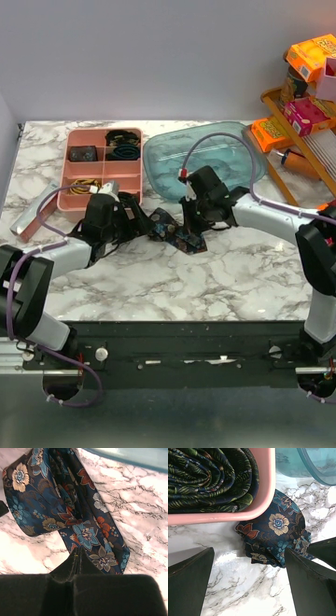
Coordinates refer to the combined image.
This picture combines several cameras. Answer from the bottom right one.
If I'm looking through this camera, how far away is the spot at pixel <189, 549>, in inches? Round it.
6
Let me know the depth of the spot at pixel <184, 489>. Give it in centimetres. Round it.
8
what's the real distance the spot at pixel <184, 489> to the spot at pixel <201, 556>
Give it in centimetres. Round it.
6
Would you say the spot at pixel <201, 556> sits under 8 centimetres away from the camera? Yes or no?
No
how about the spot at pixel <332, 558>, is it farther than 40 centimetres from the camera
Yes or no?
No
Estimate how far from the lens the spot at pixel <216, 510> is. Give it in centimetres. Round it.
8
